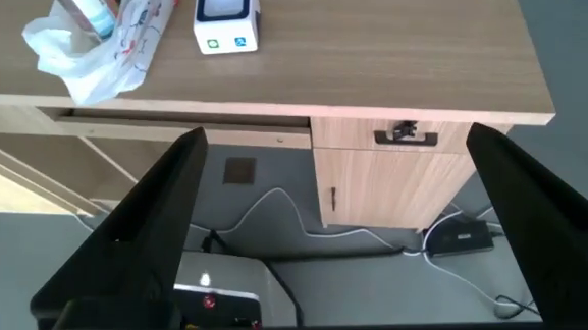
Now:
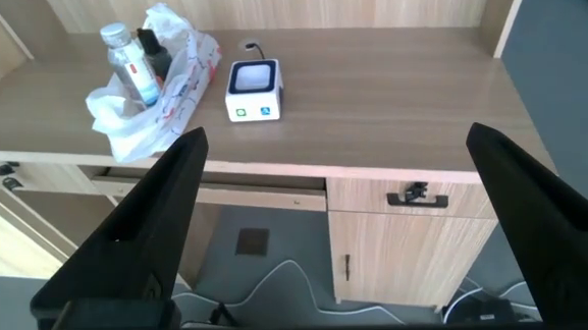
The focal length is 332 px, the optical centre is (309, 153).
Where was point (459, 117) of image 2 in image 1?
[456, 47]
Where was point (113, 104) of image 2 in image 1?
[57, 39]
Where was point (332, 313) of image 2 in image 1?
[319, 236]
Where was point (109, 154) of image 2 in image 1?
[67, 95]
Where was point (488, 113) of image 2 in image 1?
[487, 42]
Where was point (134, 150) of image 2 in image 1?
[94, 91]
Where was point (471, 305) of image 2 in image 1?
[450, 226]
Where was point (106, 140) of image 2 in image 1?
[59, 80]
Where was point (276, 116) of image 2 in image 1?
[253, 47]
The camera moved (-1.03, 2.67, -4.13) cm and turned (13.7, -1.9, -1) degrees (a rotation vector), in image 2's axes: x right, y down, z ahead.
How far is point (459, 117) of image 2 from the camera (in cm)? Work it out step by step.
In image 1: (456, 47)
Lens distortion: small
With the camera's turn undone = (456, 47) rotated by (-13.7, 1.9, 1) degrees = (464, 131)
Disparity in y = 131 − 117 = 14 px
Pixels from centre = 131 − 153 = -22 px
Depth = (focal length × move down − pixels from centre × move ahead) / disparity = (332 × 2.67 − (-22) × (-4.13)) / 14 = (886.44 − 90.86) / 14 = 795.58 / 14 = 56.8 cm
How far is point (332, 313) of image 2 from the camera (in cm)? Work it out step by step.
In image 1: (319, 236)
Lens distortion: small
With the camera's turn undone = (319, 236) rotated by (-13.7, 1.9, 1) degrees = (329, 328)
Disparity in y = 328 − 313 = 15 px
Pixels from centre = 328 − 153 = 175 px
Depth = (focal length × move down − pixels from centre × move ahead) / disparity = (332 × 2.67 − 175 × (-4.13)) / 15 = (886.44 − (-722.75)) / 15 = 1609.19 / 15 = 107.3 cm
